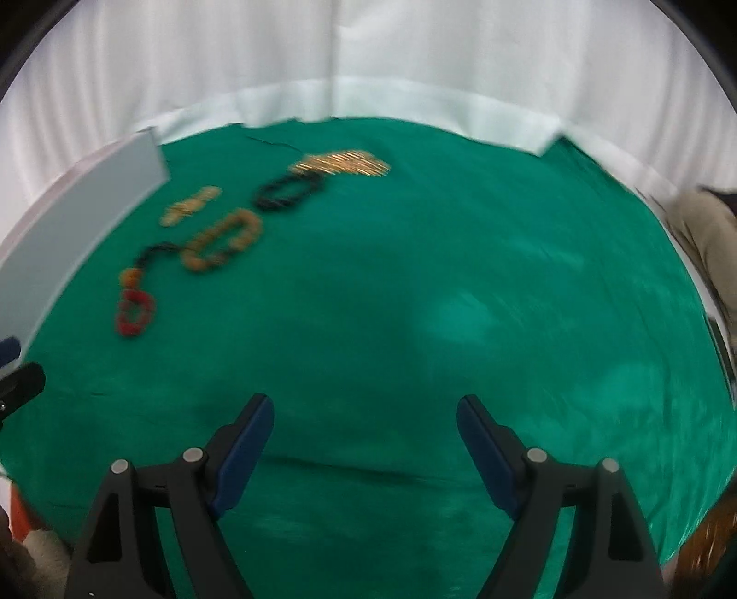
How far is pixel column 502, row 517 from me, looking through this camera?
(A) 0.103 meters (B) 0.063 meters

(A) 0.103 meters

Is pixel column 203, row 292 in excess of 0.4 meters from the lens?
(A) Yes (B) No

(B) No

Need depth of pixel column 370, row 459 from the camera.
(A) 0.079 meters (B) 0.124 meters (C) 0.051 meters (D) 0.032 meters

(B) 0.124 meters

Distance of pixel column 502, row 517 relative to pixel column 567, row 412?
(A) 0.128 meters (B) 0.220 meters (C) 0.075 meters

(C) 0.075 meters

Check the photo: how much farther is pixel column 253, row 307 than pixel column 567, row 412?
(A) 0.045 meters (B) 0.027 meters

(A) 0.045 meters

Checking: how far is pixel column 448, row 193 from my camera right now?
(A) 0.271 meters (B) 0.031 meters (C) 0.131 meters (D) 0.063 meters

(A) 0.271 meters

